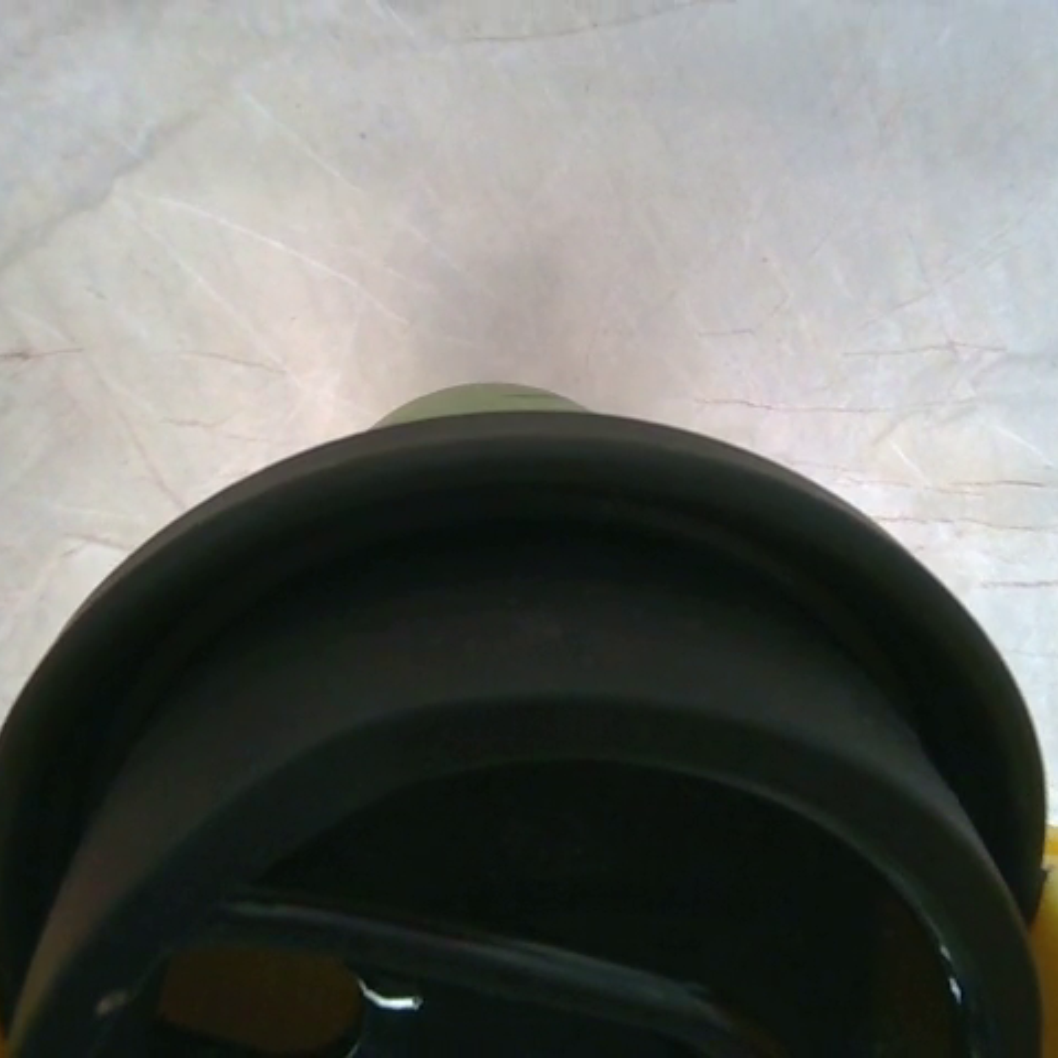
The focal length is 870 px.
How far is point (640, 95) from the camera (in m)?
0.19
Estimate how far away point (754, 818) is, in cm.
6.0
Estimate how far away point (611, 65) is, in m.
0.19
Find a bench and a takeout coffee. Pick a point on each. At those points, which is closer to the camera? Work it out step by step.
Bench: pixel (693, 221), depth ≈ 19.9 cm
Takeout coffee: pixel (512, 640), depth ≈ 5.3 cm
Depths: 5.3 < 19.9
Closer: takeout coffee
